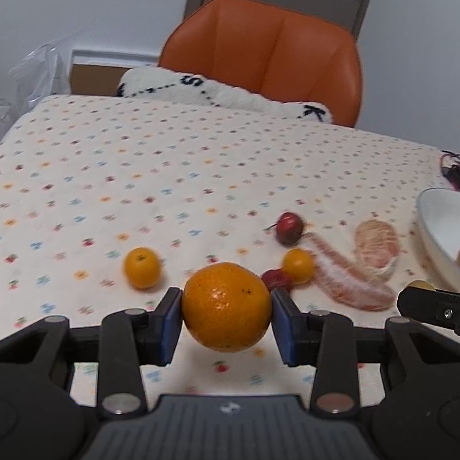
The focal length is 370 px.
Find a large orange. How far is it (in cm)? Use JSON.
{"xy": [225, 306], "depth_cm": 13.2}
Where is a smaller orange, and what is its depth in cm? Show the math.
Position in the image: (140, 264)
Edges: (133, 249), (152, 286)
Apparent span = √((152 − 133)² + (286 − 249)²) = 42 px
Actual span ≈ 2.6 cm
Depth = focal length × actual span ÷ apparent span = 370 × 2.6 ÷ 42 = 22.9 cm
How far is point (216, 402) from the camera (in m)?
0.060
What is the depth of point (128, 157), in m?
0.356
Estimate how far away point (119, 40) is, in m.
1.515
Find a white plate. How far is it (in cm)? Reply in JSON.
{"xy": [451, 219], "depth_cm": 37.0}
